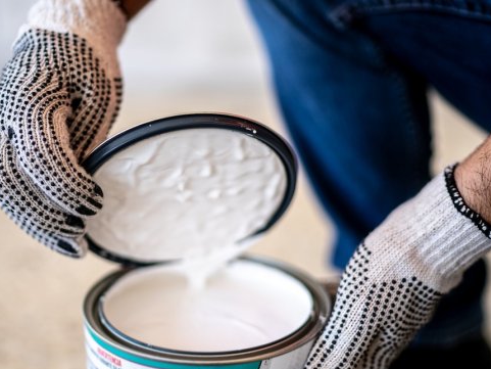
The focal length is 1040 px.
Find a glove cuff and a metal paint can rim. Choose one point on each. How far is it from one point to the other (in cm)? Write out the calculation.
Glove cuff: pixel (437, 233), depth: about 71.2 cm
Metal paint can rim: pixel (217, 356), depth: about 70.8 cm
Offset in the image plane: about 17.1 cm
Depth offset = 71.2 - 70.8 = 0.4 cm
Total distance = sqrt(offset in the image plane^2 + depth offset^2) = sqrt(17.1^2 + 0.4^2) = 17.1 cm
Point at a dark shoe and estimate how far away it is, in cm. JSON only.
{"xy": [445, 366], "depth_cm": 98.5}
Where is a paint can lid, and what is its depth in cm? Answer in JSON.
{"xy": [187, 187], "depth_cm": 79.1}
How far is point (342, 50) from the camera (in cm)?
93.3
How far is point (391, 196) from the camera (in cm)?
98.2
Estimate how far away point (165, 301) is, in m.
0.855
